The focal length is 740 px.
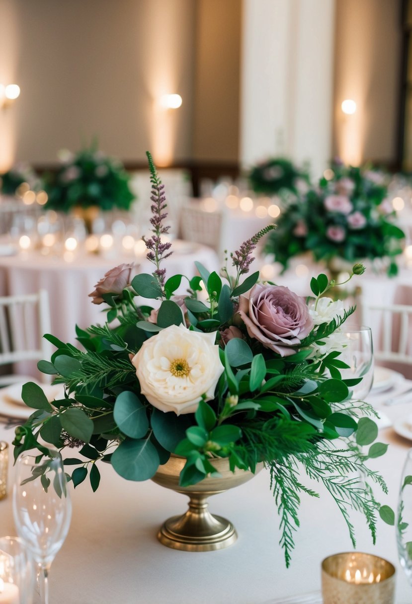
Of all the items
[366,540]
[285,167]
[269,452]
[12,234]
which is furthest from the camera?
[285,167]

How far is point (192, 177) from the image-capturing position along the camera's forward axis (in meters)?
10.6

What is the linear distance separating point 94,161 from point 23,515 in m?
4.65

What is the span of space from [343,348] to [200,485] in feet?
0.95

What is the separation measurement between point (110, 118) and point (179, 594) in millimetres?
9180

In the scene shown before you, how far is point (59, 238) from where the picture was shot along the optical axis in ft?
15.6

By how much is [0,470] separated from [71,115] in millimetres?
8543

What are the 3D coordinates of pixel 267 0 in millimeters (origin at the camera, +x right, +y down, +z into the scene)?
(802, -3927, 9633)

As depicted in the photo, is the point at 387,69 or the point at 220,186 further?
the point at 387,69

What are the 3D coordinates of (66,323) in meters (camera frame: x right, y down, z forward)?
(-0.71, 0.11, 3.77)

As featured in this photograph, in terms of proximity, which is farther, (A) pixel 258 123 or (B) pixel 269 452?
(A) pixel 258 123

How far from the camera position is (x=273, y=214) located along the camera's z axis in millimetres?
6969

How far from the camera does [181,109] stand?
411 inches

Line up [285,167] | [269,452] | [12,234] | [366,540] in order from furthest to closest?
[285,167]
[12,234]
[366,540]
[269,452]

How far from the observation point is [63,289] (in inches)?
150

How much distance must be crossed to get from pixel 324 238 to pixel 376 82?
863 cm

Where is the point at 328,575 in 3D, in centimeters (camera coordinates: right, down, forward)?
(14, 30, 82)

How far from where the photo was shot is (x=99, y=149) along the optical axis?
976cm

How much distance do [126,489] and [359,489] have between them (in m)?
0.50

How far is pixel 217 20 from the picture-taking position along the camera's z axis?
9961mm

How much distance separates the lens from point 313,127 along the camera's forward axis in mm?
10250

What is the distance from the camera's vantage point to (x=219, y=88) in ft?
33.0

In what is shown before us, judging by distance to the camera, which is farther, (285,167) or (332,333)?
(285,167)
